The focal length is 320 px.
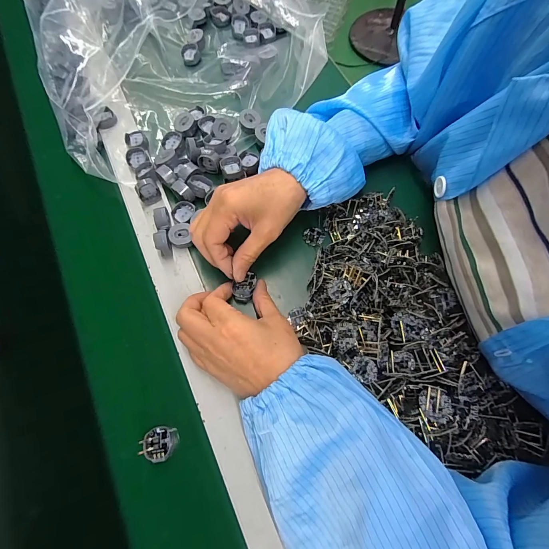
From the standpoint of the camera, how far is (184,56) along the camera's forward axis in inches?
18.19

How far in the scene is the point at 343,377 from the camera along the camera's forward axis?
0.823 ft

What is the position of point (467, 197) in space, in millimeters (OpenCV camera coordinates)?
(166, -67, 274)

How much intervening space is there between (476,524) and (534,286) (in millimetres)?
168

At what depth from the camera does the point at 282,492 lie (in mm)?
232

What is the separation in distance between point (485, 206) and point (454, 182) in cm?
4.0

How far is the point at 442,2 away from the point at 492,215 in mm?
207

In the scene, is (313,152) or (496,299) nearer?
(496,299)

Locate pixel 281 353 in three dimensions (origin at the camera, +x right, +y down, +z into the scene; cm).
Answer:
(0.6, 6.6, 26.5)

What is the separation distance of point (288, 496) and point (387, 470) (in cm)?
7.4

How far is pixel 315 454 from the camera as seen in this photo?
0.743 ft

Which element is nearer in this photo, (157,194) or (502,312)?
(502,312)

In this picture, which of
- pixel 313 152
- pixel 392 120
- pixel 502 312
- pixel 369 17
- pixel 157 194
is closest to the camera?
pixel 502 312

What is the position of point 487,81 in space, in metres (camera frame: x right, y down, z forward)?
(0.179, -0.163, 0.267)

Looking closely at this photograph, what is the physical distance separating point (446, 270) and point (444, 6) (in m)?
0.247

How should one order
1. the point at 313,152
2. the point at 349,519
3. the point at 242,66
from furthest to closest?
the point at 242,66 → the point at 313,152 → the point at 349,519

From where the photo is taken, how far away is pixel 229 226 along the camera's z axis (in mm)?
294

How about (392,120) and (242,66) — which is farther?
(242,66)

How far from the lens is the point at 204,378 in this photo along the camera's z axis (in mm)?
315

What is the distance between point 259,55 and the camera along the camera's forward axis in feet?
1.462

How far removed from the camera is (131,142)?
0.407 m

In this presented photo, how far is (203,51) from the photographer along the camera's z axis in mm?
467

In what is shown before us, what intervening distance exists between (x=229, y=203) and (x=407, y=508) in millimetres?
265
